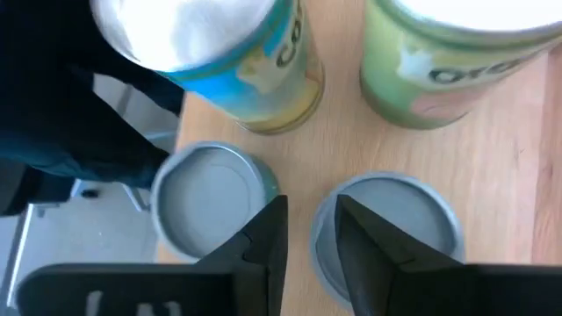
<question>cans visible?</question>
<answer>Yep.</answer>
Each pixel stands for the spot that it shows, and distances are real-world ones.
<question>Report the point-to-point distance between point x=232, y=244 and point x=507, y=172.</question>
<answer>143 mm.</answer>
